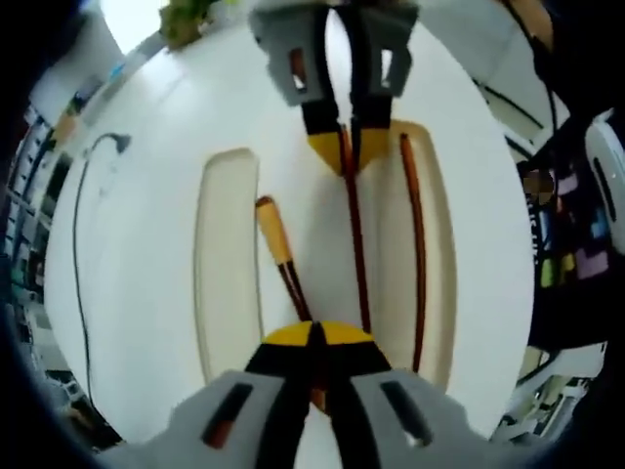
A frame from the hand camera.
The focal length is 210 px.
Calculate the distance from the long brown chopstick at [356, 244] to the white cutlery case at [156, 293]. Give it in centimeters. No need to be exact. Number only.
18

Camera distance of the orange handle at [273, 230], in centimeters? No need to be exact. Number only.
14

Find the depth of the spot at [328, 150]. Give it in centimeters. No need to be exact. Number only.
13

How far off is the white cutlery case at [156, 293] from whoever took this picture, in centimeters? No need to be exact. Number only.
14

